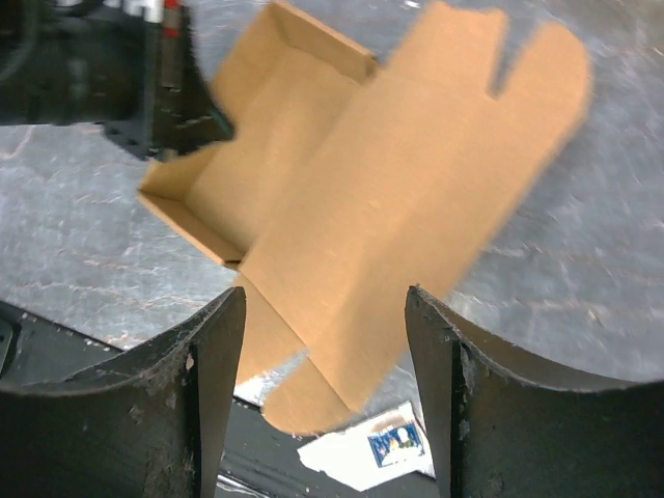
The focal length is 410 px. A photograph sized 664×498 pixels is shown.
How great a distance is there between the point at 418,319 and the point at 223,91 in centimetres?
26.7

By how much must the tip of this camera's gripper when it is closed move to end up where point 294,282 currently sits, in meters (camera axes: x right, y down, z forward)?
(-0.020, 0.003, 0.107)

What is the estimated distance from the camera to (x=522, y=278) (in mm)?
299

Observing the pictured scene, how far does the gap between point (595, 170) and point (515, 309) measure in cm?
11.7

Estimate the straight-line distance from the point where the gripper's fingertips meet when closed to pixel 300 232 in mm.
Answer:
121

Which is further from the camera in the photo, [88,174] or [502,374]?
[88,174]

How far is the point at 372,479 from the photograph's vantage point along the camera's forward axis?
30.9 cm

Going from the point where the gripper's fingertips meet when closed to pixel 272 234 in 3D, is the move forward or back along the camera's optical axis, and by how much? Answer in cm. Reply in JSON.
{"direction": "forward", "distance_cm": 13.2}

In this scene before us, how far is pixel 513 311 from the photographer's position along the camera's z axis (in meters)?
0.30

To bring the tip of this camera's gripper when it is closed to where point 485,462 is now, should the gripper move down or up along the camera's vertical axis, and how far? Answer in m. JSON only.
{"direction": "down", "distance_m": 0.023}

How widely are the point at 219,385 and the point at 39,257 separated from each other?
14.32 inches

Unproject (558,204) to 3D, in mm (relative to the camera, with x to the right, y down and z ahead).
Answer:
(169, -33, 297)

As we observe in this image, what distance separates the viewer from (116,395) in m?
0.06

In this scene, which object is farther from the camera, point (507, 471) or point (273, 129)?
point (273, 129)

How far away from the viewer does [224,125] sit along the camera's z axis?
0.32 m

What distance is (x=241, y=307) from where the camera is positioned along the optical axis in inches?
5.75

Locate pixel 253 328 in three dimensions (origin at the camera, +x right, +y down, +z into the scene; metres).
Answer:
(-0.050, 0.052, 0.266)

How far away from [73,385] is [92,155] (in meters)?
0.38

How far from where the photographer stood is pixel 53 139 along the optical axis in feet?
1.27

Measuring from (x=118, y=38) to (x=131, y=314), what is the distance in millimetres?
230

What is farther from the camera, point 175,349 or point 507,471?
point 175,349

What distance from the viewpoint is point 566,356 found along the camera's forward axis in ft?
0.95

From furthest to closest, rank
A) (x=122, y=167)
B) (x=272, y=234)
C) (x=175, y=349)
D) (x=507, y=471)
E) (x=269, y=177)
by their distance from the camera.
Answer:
1. (x=122, y=167)
2. (x=269, y=177)
3. (x=272, y=234)
4. (x=175, y=349)
5. (x=507, y=471)

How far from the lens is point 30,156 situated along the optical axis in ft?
1.28

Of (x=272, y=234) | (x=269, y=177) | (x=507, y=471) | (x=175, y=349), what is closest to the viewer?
(x=507, y=471)

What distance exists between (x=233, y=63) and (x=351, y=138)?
122mm

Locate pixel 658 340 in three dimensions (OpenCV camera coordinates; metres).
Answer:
(0.229, 0.064, 0.280)
